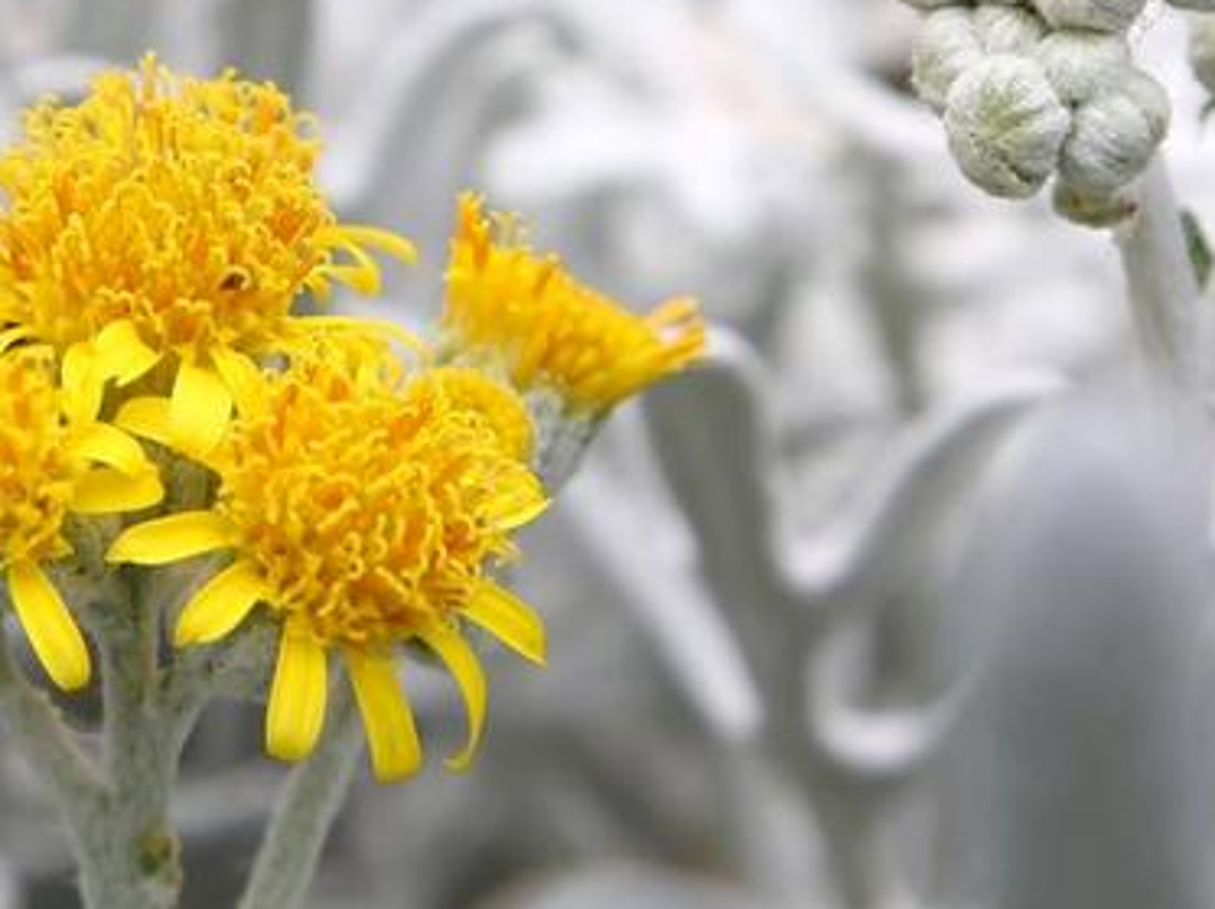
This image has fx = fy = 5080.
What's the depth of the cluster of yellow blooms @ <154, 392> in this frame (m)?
0.158
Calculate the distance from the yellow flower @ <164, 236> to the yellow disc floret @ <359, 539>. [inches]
0.5
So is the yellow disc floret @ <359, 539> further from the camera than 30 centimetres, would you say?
No
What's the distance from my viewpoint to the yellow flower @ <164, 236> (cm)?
15.6
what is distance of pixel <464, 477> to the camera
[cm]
15.6
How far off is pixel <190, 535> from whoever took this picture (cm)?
15.4
